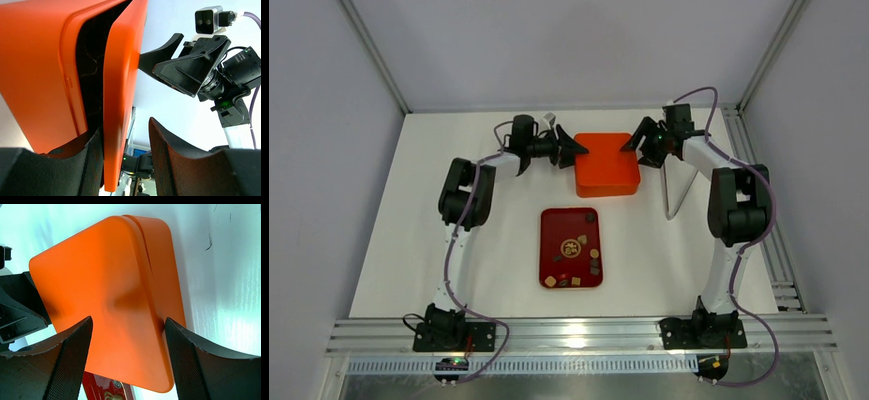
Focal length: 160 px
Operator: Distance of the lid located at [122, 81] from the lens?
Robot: about 0.086 m
